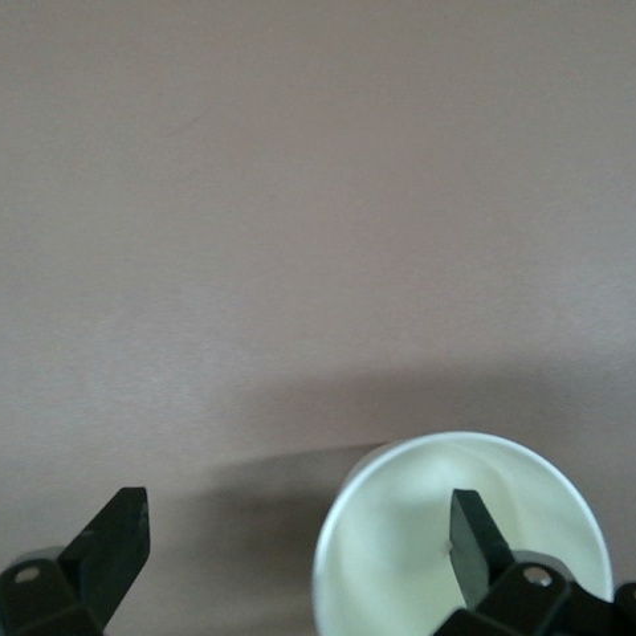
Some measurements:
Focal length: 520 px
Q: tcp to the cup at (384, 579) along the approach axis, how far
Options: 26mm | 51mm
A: 26mm
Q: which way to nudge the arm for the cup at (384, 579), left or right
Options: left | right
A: right
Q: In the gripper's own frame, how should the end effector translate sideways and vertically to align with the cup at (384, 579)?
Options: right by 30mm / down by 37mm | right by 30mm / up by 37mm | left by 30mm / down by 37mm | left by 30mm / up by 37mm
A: right by 30mm / down by 37mm
